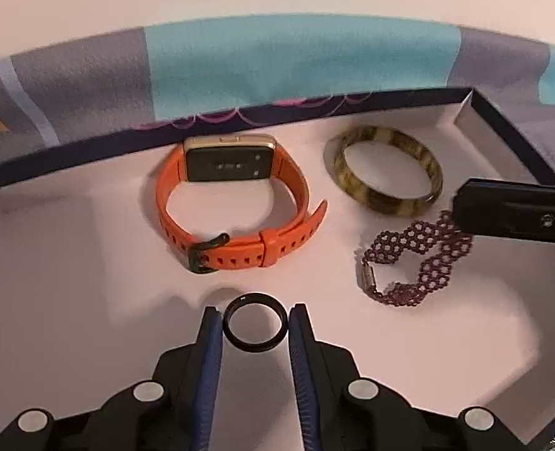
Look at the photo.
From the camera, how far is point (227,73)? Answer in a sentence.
Its depth is about 0.228 meters.
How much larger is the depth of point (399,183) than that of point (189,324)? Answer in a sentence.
That's about 0.062 meters.
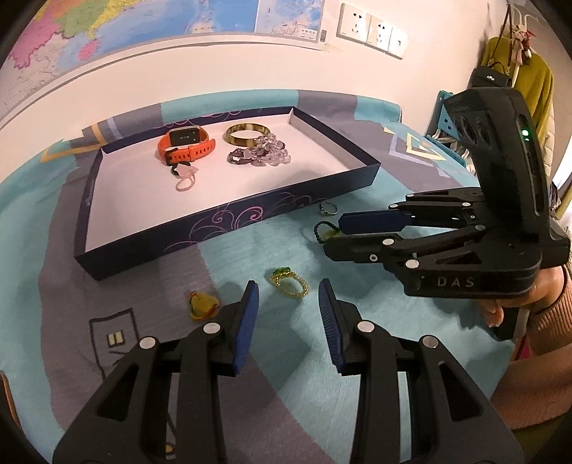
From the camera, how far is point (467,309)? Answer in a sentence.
Its depth is about 0.143 meters.
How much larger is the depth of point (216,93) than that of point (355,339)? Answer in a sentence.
That's about 0.231 meters.
